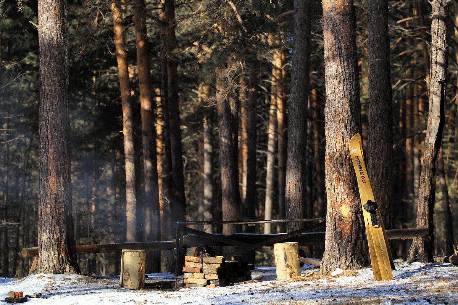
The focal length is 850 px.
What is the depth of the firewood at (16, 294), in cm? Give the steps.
Endpoints: (7, 294), (23, 294)
True span ~ 22.5 cm
Span in pixels = 23 - 7 = 16 px
Depth = focal length * true span / span in pixels = 850 * 22.5 / 16 = 1195.3 cm
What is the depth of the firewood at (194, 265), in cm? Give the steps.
Endpoints: (184, 264), (202, 265)
True span ~ 35.3 cm
Span in pixels = sqrt((202 - 184)**2 + (265 - 264)**2) = 18 px
Depth = focal length * true span / span in pixels = 850 * 35.3 / 18 = 1666.9 cm
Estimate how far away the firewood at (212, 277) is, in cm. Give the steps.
Endpoints: (204, 277), (218, 276)
True span ~ 27.8 cm
Span in pixels = sqrt((218 - 204)**2 + (277 - 276)**2) = 14 px
Depth = focal length * true span / span in pixels = 850 * 27.8 / 14 = 1687.9 cm
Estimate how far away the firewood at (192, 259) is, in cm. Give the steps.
Endpoints: (184, 258), (202, 260)
True span ~ 35.8 cm
Span in pixels = sqrt((202 - 184)**2 + (260 - 258)**2) = 18 px
Depth = focal length * true span / span in pixels = 850 * 35.8 / 18 = 1690.6 cm
